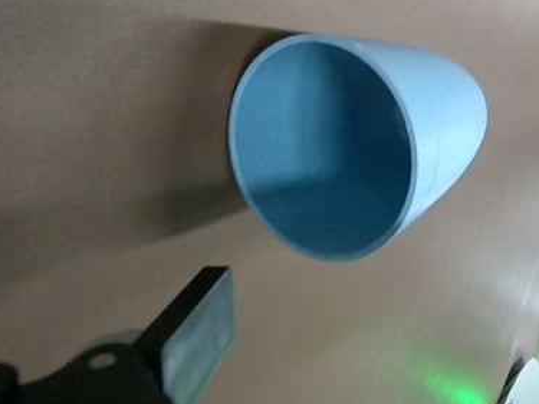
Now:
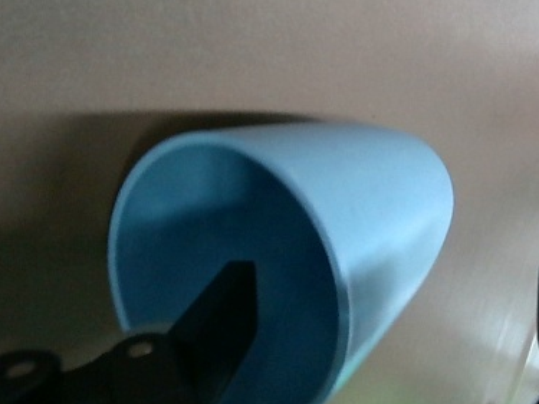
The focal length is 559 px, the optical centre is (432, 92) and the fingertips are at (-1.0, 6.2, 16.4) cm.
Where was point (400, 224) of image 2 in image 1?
[450, 126]
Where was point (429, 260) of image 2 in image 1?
[461, 168]
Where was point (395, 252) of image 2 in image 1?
[444, 147]
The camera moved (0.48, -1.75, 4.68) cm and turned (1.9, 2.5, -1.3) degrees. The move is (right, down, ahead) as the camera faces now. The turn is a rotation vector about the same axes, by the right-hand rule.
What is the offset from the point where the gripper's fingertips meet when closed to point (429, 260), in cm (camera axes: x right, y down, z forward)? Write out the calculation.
In image 1: (461, 168)
Lens distortion: small
With the camera's turn undone = (461, 168) rotated by (-1.9, -2.5, 1.3) degrees = (435, 187)
Shift in y = 187 - 260 = -73 px
Pixels from centre = 187 - 92 = 95 px
Depth = (focal length × move down - pixels from centre × move ahead) / shift = (559 × (-1.75) - 95 × 4.68) / (-73) = (-978.25 - 444.6) / (-73) = -1422.85 / (-73) = 19.5 cm
Right of the camera = (x - centre x) × depth / focal length = (429 - 432) × 19.5 / 559 = -0.1 cm
Down from the camera = (y - centre y) × depth / focal length = (260 - 92) × 19.5 / 559 = 5.9 cm
Offset = (right, down, depth) - fingertips = (-0.1, 5.9, 19.5) - (-1.0, 6.2, 16.4) = (0.9, -0.3, 3.1) cm
Would the fingertips close on that exact spot? no
